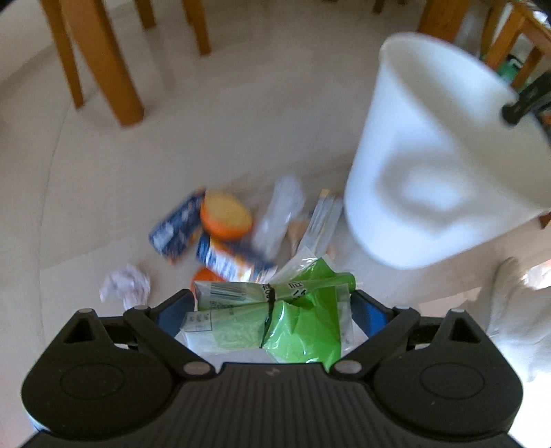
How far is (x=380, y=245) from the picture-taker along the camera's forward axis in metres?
0.320

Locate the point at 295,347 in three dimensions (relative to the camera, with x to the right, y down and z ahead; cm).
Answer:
(0.7, 5.5, 12.2)

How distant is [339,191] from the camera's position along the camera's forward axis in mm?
421

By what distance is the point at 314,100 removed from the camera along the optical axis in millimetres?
487

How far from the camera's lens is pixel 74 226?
14.03 inches

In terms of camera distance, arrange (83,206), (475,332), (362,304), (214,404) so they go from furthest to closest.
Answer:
(83,206) → (362,304) → (475,332) → (214,404)

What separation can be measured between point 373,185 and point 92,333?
269mm

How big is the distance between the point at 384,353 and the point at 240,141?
436mm

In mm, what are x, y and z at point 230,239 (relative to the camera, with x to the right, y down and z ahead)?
(-67, 0, 333)

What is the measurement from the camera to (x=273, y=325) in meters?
0.125

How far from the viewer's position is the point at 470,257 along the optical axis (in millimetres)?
369

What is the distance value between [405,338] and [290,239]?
11.91 inches

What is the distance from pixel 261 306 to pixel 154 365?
0.072m

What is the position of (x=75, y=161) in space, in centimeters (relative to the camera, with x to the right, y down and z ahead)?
(-44.1, -16.8, 39.8)

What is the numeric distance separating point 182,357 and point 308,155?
0.424 metres

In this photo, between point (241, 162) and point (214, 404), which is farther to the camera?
point (241, 162)

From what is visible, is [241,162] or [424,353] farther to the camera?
[241,162]

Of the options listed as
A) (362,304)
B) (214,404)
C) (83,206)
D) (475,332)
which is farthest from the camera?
(83,206)

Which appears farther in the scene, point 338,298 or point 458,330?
point 338,298

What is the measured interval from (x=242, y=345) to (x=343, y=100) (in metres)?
0.542

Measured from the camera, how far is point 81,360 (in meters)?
0.051

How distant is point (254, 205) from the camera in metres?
0.399

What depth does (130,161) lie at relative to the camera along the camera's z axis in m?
0.401
